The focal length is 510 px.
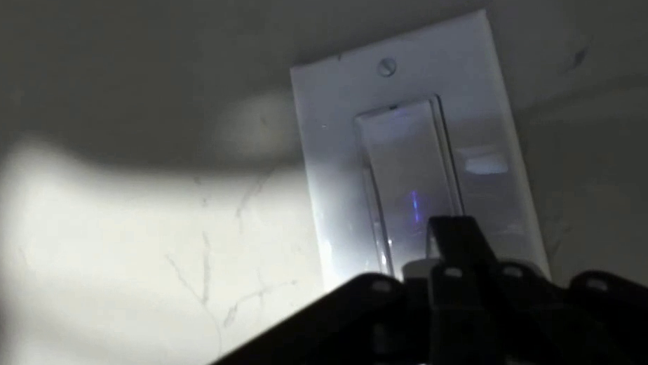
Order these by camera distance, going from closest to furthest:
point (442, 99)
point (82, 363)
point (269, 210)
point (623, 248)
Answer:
point (623, 248)
point (442, 99)
point (269, 210)
point (82, 363)

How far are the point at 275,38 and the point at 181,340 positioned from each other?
12.9 cm

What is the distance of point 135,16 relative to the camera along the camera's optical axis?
9.39 inches

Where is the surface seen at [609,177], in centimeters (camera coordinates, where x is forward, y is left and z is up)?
(16.4, -9.4, 0.2)

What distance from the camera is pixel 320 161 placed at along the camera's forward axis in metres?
0.20

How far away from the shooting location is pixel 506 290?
0.384 feet

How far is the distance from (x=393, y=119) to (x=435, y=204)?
0.116ft

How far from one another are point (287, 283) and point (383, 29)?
0.343ft

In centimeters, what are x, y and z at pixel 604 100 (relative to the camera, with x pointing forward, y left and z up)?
(16.7, -9.4, 2.7)

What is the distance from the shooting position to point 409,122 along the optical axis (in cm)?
18.8

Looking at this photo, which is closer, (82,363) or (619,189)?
(619,189)

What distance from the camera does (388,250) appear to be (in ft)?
0.61

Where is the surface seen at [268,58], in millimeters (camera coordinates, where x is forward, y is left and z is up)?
(213, 22, 50)

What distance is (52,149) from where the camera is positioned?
0.25 metres

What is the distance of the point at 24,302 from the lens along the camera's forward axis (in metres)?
0.24

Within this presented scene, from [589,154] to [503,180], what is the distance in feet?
0.10

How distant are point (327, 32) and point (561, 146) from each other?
9.8cm

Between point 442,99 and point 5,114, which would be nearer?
point 442,99

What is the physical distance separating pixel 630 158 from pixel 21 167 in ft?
0.84

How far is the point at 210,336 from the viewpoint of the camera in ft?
0.69

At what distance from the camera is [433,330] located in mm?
96

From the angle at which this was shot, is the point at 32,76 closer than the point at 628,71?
No

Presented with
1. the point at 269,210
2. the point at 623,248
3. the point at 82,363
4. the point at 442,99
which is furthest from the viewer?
the point at 82,363
